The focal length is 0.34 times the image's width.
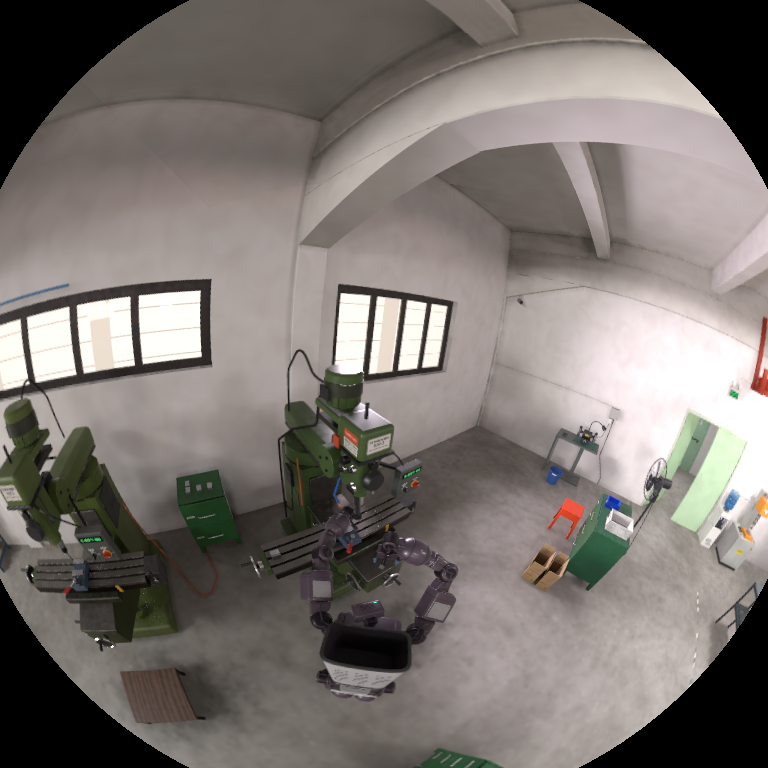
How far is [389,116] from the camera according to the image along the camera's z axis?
1.02 m

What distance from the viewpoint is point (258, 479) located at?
268.3 cm

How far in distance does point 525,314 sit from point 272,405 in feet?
16.15

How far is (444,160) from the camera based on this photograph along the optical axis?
3.582ft

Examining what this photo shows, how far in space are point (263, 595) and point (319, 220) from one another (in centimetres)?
341.0

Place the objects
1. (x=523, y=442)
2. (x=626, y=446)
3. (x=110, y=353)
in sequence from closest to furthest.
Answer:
(x=110, y=353) → (x=626, y=446) → (x=523, y=442)

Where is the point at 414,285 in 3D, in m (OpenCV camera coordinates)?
(0.405, -1.308, 3.263)

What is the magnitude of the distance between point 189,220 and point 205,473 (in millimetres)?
2426

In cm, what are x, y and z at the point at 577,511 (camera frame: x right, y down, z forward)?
(265.0, 174.6, 255.5)

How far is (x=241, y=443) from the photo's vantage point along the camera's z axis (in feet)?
7.97

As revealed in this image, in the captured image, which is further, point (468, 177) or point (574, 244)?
point (574, 244)

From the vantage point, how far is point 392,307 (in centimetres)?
568.5

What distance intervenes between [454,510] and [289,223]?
3.97 metres

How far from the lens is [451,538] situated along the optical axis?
275.2cm

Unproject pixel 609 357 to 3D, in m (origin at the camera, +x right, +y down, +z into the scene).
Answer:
(4.106, -0.483, 3.454)

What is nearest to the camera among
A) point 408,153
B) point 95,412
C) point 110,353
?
point 408,153

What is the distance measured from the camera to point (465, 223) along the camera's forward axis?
3.49m

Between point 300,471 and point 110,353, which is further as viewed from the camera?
point 110,353

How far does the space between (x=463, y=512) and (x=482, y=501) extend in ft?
1.42

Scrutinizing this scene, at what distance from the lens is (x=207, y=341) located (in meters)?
1.99

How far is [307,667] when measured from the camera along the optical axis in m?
1.12

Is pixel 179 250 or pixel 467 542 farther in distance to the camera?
pixel 467 542

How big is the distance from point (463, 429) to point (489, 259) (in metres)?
3.60
